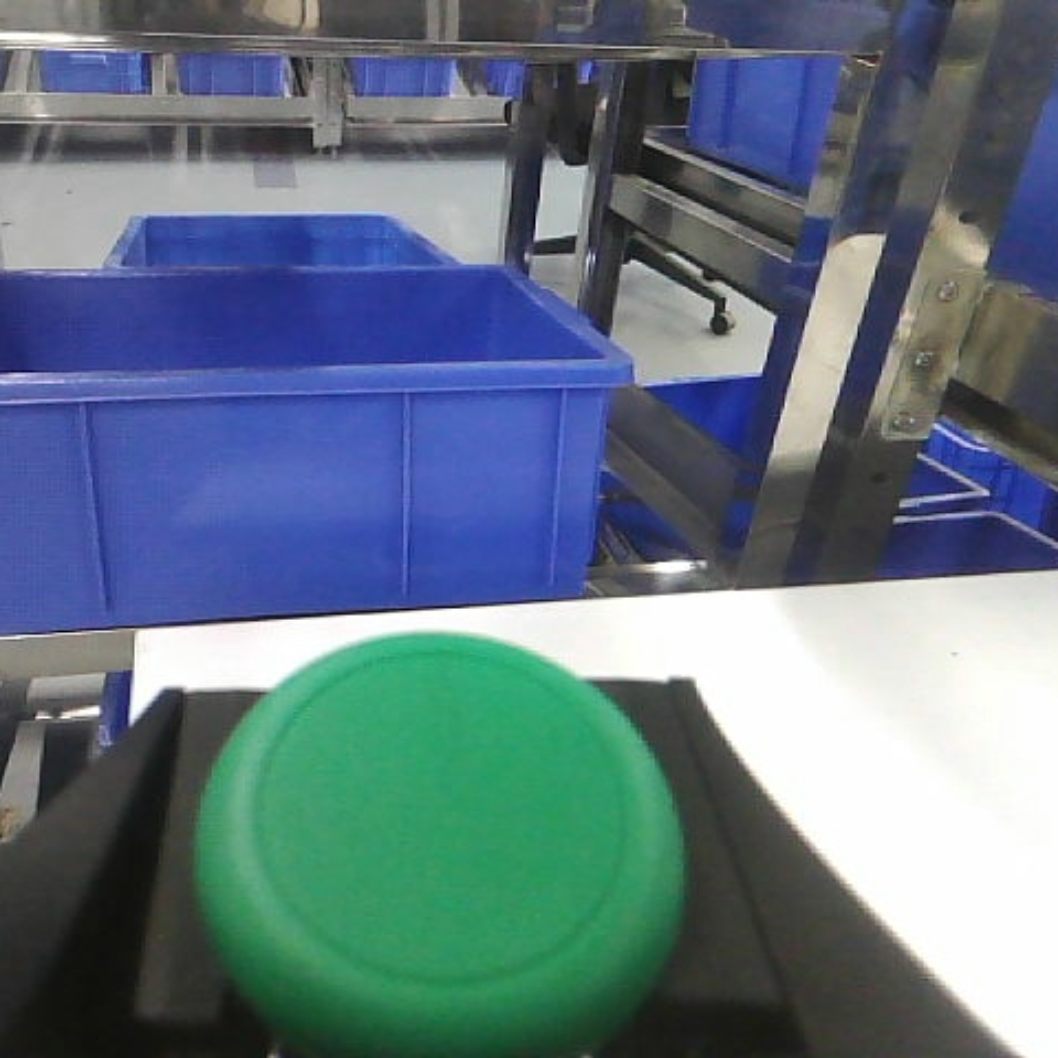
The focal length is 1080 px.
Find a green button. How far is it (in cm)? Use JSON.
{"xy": [441, 838], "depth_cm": 8.2}
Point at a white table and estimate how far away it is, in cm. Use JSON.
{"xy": [937, 706], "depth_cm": 60.7}
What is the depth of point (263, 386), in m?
0.635
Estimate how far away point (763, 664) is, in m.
0.630
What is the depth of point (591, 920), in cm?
7.6
